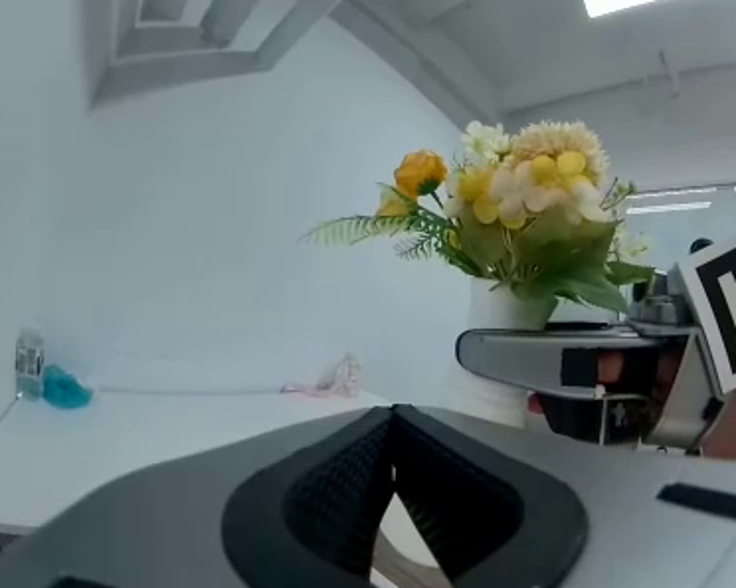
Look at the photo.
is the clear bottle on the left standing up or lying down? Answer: standing up
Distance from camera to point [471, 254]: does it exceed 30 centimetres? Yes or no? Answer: No.
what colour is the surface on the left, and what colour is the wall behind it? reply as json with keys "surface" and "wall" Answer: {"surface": "white", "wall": "white"}
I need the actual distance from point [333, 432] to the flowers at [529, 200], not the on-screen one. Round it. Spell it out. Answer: Fifteen centimetres.
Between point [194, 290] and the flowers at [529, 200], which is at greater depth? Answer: Point [194, 290].
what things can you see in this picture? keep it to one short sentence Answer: a vase of artificial-looking flowers, a clear bottle, a crumpled blue item, a crumpled pink cloth-like item and some grey and black equipment.
